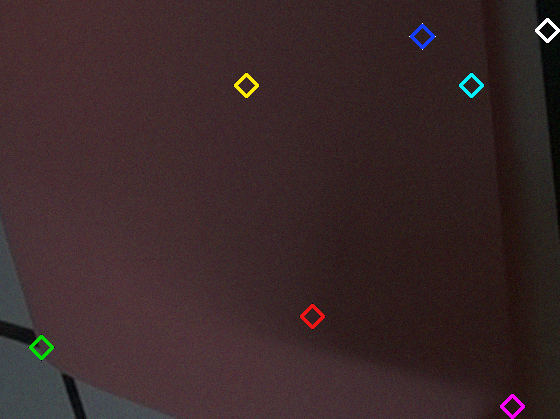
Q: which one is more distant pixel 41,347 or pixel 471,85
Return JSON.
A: {"result": "pixel 41,347"}
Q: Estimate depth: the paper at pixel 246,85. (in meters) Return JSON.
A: {"result_m": 0.101}
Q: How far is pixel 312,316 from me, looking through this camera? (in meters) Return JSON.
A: {"result_m": 0.110}
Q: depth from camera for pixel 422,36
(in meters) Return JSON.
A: {"result_m": 0.084}
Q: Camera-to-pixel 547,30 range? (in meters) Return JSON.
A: {"result_m": 0.075}
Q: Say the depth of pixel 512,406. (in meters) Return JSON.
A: {"result_m": 0.095}
